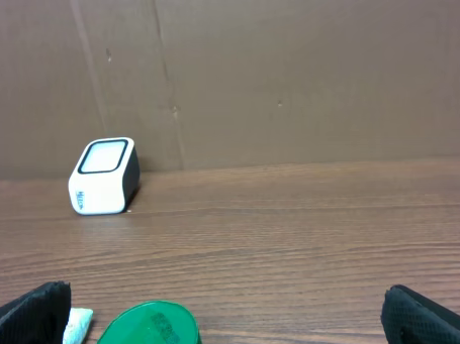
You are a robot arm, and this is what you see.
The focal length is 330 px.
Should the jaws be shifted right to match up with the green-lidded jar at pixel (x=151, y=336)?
no
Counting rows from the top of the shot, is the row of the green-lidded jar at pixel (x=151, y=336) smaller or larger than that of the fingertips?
The row number is larger for the green-lidded jar at pixel (x=151, y=336).
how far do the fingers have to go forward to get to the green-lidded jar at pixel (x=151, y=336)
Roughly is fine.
About 3 in, forward only.
